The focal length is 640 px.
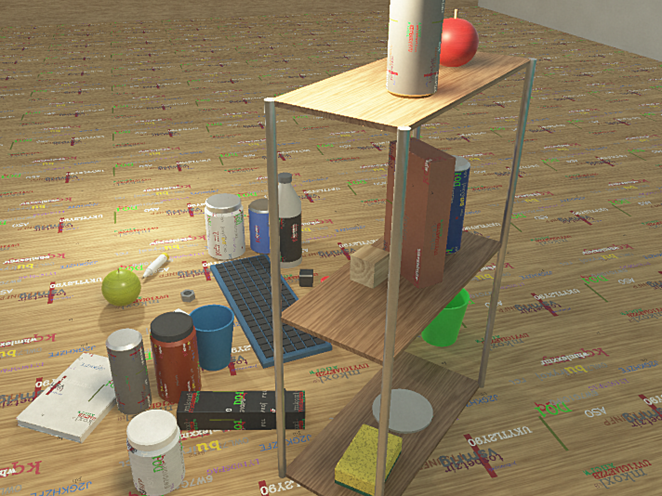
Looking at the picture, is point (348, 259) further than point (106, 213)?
No

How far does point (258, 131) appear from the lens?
2197 mm

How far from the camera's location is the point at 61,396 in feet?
3.339

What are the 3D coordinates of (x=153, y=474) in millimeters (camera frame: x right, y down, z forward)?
(-233, 298, 843)

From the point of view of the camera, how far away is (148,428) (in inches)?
33.20

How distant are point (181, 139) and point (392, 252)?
64.25 inches

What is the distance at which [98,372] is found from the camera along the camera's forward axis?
106.8 cm

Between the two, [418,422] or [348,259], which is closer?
[418,422]

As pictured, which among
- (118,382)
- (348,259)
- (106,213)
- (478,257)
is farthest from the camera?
(106,213)

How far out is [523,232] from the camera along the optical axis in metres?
1.560

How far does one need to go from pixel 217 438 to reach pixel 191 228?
70.6 centimetres

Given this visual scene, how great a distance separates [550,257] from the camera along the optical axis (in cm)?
145.4

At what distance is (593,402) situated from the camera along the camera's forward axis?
1044mm

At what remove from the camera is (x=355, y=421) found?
38.97 inches

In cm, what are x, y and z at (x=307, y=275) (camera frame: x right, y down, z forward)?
(-4.9, 5.6, 132.0)

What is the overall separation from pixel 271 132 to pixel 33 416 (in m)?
0.634

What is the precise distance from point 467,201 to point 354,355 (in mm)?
731
